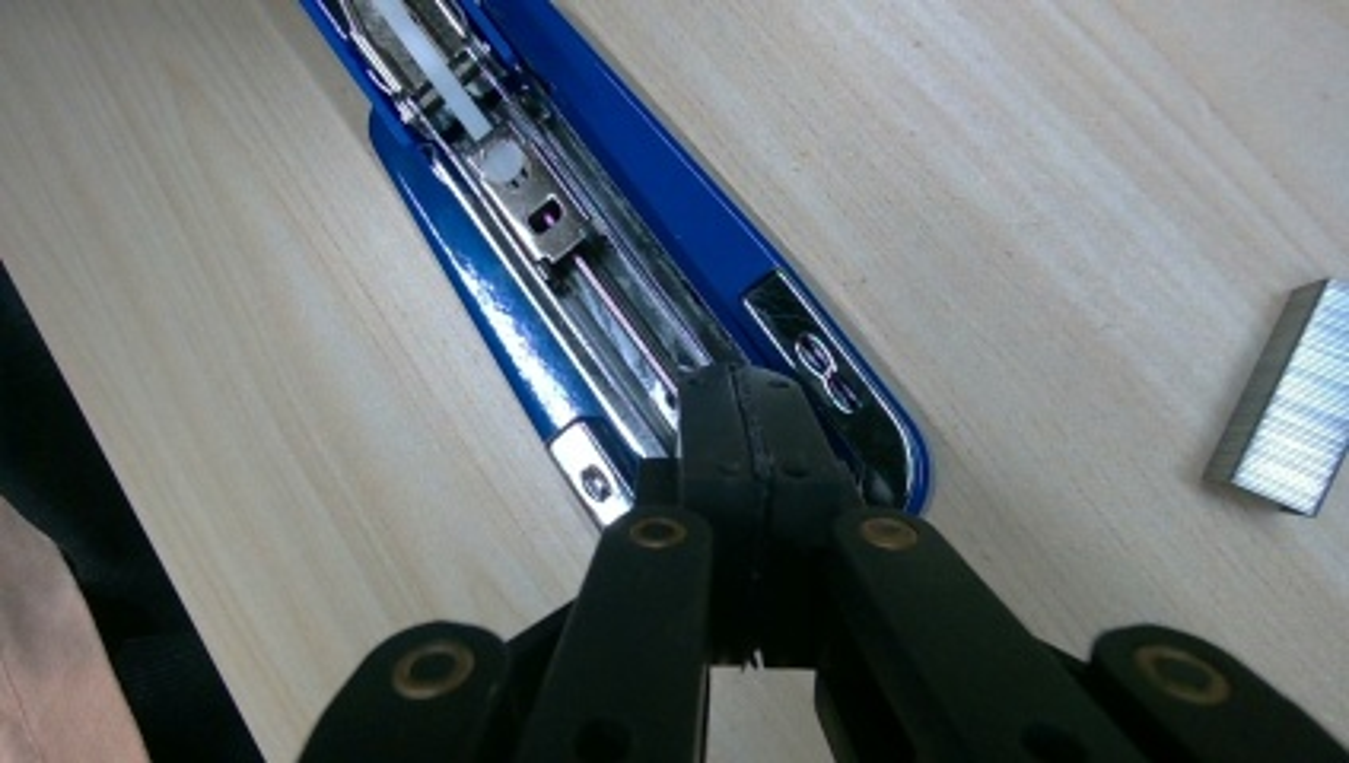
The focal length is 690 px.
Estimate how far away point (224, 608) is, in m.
0.157
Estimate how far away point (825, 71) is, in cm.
13.8
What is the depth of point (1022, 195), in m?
0.128
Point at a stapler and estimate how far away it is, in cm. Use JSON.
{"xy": [625, 287], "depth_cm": 12.6}
